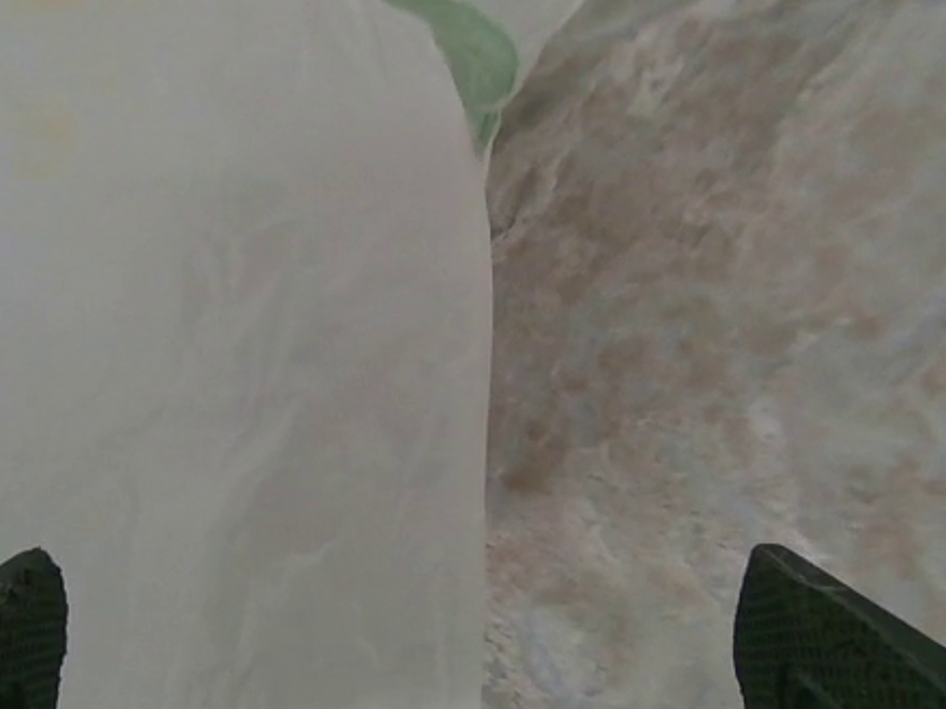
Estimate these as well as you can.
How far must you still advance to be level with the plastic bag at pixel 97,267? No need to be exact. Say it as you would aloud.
Twelve centimetres.
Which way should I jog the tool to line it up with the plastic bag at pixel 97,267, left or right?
Left.
